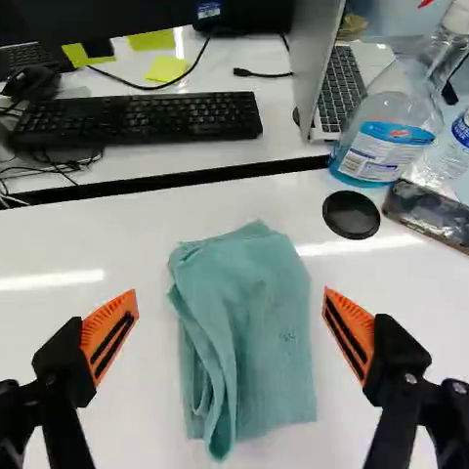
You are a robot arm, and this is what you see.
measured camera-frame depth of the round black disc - 371 mm
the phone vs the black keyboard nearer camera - the phone
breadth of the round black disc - 90 mm
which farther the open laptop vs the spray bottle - the open laptop
